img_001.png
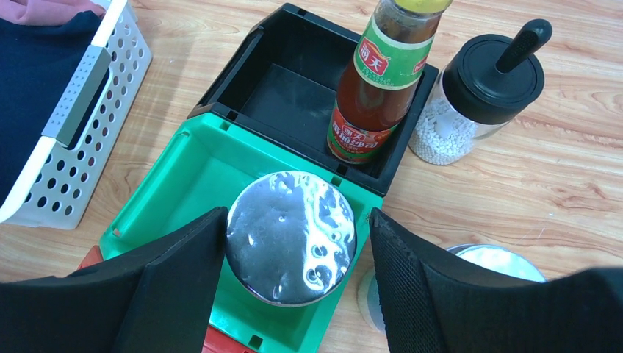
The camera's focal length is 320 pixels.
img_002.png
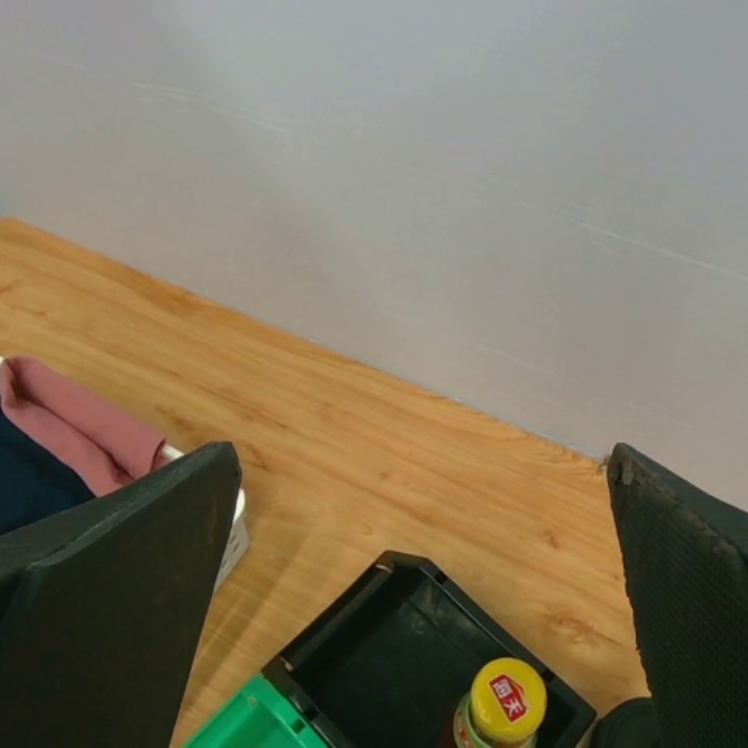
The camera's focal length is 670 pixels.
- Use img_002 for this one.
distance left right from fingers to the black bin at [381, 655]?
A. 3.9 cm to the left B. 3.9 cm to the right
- A.
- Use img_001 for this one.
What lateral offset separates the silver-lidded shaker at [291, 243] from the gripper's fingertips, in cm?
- 0.1 cm to the left.
